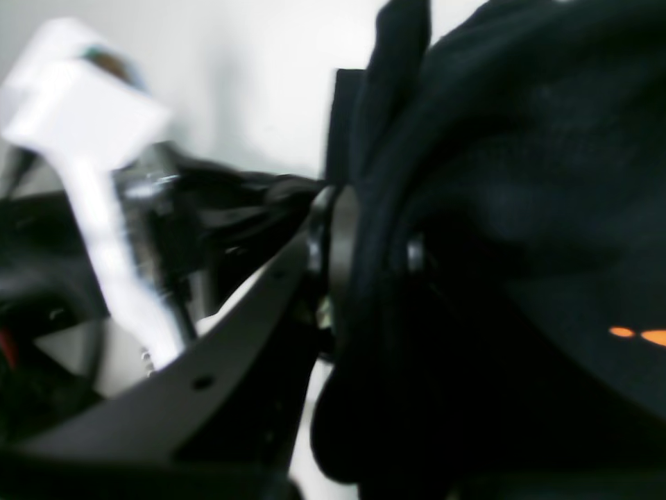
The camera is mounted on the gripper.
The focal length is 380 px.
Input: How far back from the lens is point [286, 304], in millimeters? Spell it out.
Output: Seventy-eight millimetres
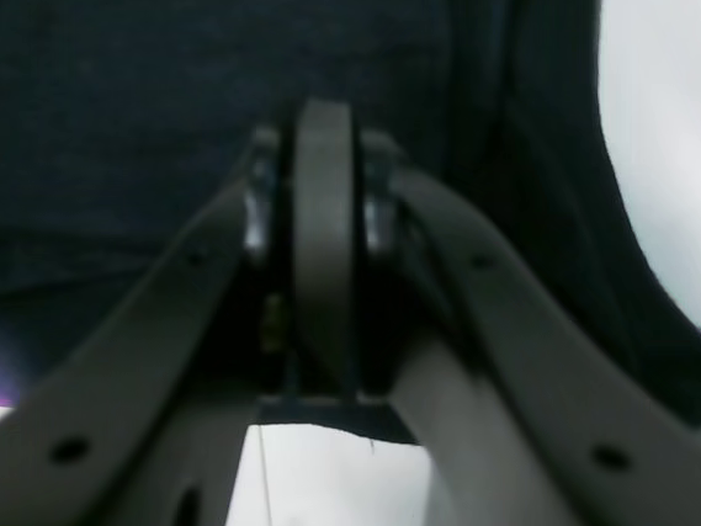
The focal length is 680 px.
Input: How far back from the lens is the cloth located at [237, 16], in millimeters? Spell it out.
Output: Two hundred four millimetres
